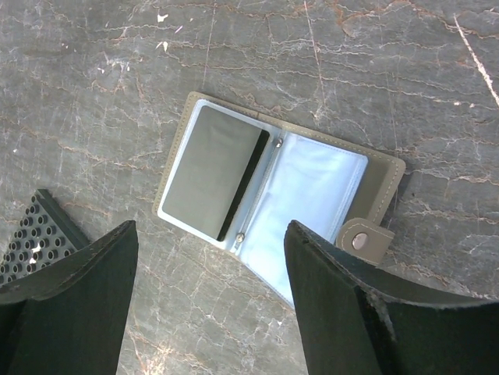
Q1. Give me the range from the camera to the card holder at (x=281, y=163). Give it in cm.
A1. 22.5

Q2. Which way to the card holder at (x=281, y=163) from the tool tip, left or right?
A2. right

